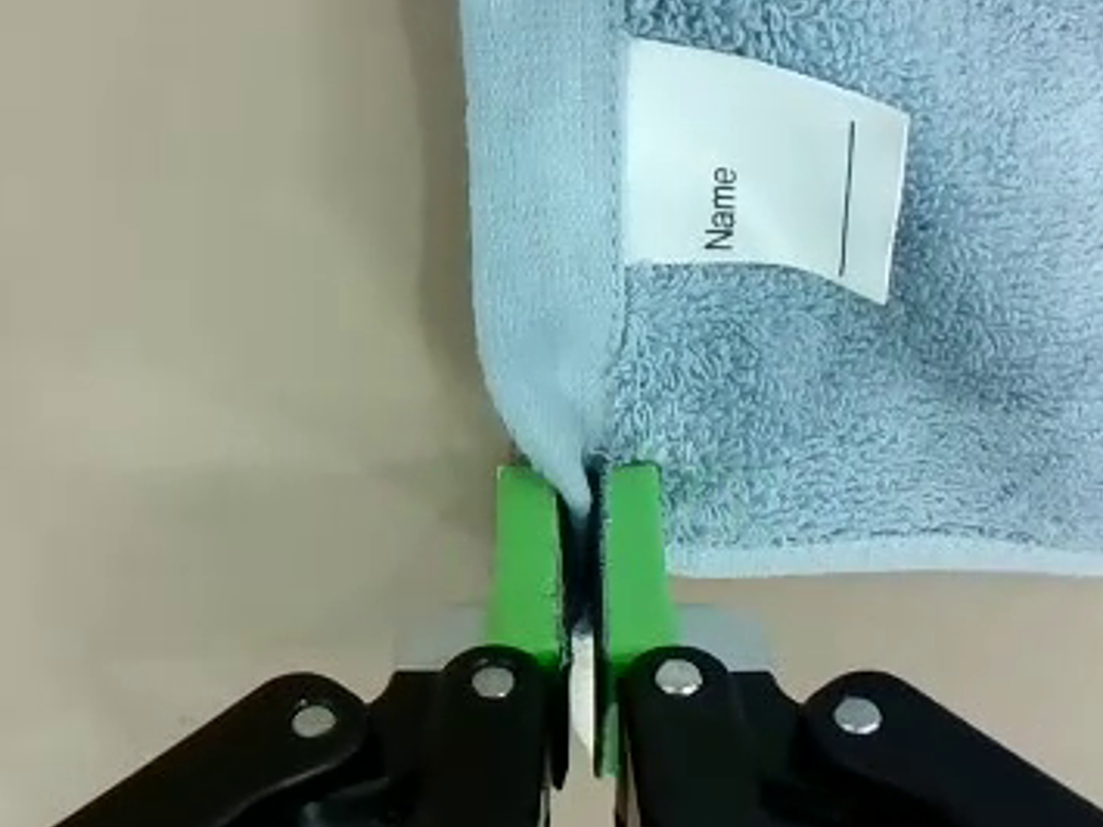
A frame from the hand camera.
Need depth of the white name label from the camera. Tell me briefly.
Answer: Roughly 5.4 in from the viewpoint.
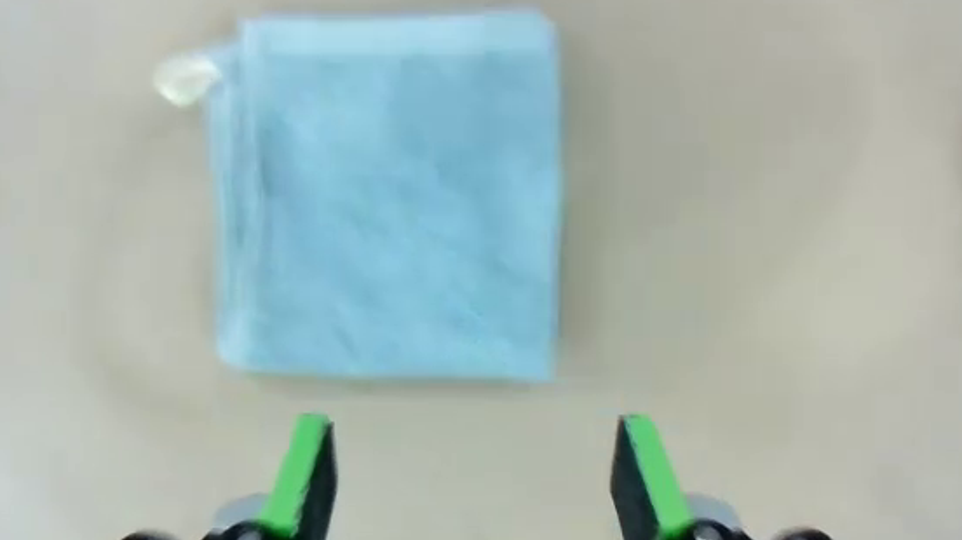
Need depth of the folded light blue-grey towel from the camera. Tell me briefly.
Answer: Roughly 12.0 in from the viewpoint.
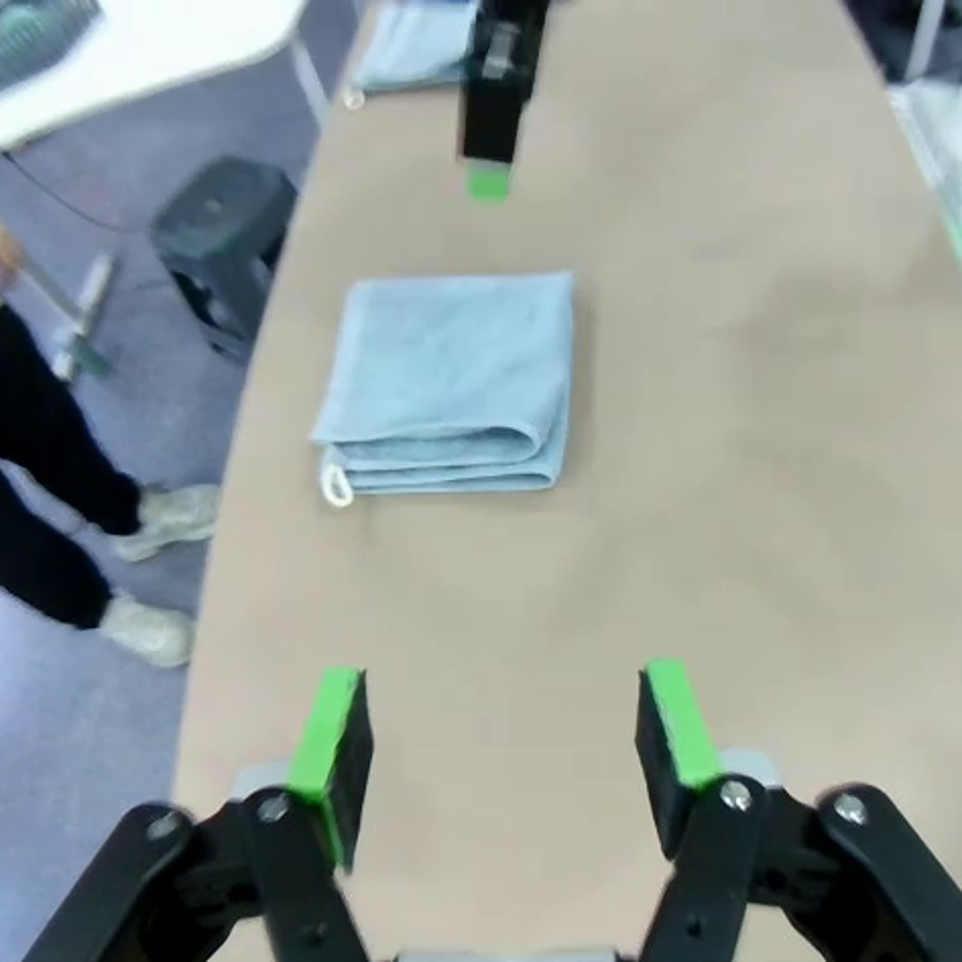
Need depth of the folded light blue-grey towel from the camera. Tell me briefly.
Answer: Roughly 20.8 in from the viewpoint.
